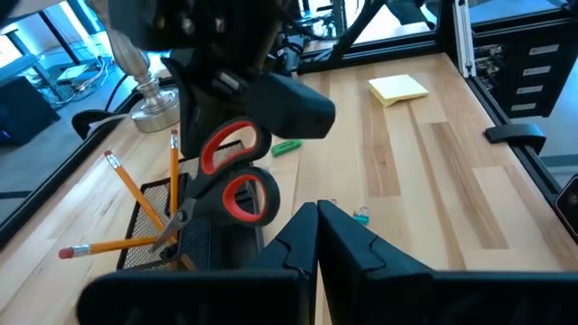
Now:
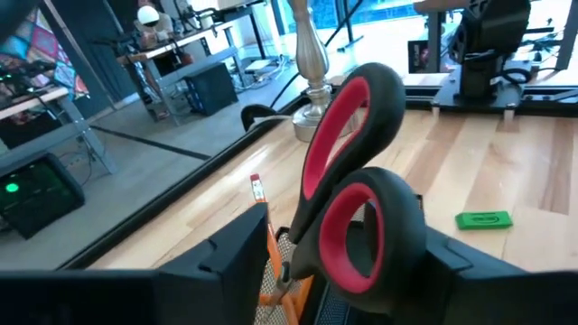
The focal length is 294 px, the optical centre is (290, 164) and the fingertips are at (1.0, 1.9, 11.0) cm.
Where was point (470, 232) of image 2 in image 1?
[279, 157]
